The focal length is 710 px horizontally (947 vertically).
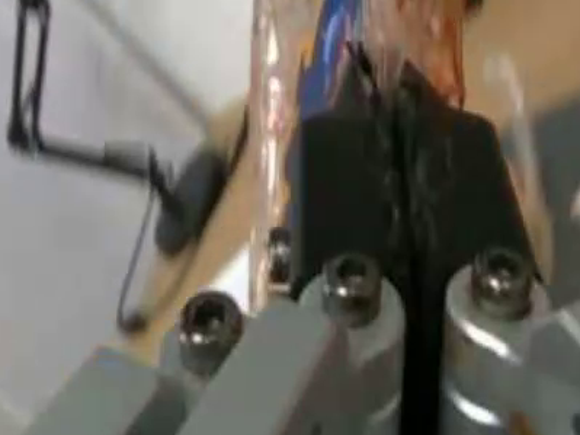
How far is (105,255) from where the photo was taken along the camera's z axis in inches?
53.35

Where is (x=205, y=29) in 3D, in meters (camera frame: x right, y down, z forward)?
(-0.127, -0.215, 1.062)

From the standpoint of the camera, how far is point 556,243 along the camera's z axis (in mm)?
516

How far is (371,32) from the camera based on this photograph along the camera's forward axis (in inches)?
5.48

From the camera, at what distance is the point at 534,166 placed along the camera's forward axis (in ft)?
1.87

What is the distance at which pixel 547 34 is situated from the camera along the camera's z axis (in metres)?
0.63

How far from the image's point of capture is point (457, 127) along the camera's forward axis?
0.12 m

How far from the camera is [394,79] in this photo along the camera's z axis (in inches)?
5.36

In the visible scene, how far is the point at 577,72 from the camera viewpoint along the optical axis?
580 mm

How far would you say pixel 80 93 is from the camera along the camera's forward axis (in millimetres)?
1187

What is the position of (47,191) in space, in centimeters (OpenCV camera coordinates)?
(-43.7, -3.9, 129.5)

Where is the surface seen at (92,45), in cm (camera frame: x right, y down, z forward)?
(-32.3, -21.2, 115.1)
